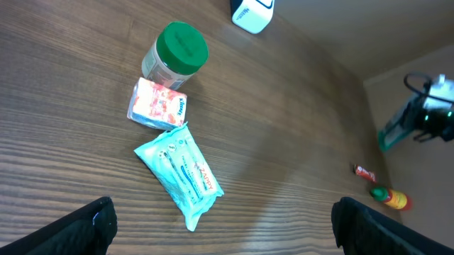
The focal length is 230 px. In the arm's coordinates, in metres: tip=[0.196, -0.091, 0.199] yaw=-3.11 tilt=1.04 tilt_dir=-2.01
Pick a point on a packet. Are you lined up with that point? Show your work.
Packet: at (157, 109)
Where the gripper would land if lowered straight down: (105, 220)
Error right in the picture: about 0.029 m
Error up in the picture: about 0.137 m
Picture right, in the arm's axes = (cos(yaw), sin(yaw)) = (cos(-3.11), sin(-3.11)) = (-1.000, -0.032)
Picture up, in the arm's axes = (-sin(yaw), cos(yaw)) = (0.032, -1.000)
Move = error right * picture right + error up * picture up = 0.029 * (-1.000, -0.032) + 0.137 * (0.032, -1.000) = (-0.025, -0.138) m
New position = tip + move = (0.196, -0.091) + (-0.025, -0.138) = (0.171, -0.229) m
Length of the move = sqrt((-0.025)^2 + (-0.138)^2) = 0.140 m
Lined up (within 0.02 m)? 0.140 >= 0.02, so no
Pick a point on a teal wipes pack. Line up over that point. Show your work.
Teal wipes pack: at (171, 155)
Where the gripper would land if lowered straight down: (105, 220)
Error right in the picture: about 0.056 m
Error up in the picture: about 0.078 m
Picture right, in the arm's axes = (cos(yaw), sin(yaw)) = (cos(-3.11), sin(-3.11)) = (-1.000, -0.032)
Picture up, in the arm's axes = (-sin(yaw), cos(yaw)) = (0.032, -1.000)
Move = error right * picture right + error up * picture up = 0.056 * (-1.000, -0.032) + 0.078 * (0.032, -1.000) = (-0.054, -0.080) m
New position = tip + move = (0.196, -0.091) + (-0.054, -0.080) = (0.142, -0.171) m
Length of the move = sqrt((-0.054)^2 + (-0.080)^2) = 0.097 m
Lined up before moving (within 0.02 m)? 0.097 >= 0.02, so no
